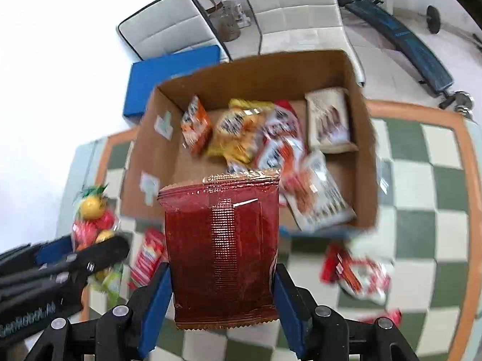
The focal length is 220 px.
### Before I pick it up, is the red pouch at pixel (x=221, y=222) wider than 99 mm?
No

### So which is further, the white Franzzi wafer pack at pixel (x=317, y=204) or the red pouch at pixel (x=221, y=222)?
white Franzzi wafer pack

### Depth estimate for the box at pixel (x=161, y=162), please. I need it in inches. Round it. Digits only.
14

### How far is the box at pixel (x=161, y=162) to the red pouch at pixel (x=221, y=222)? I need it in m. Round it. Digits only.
0.27

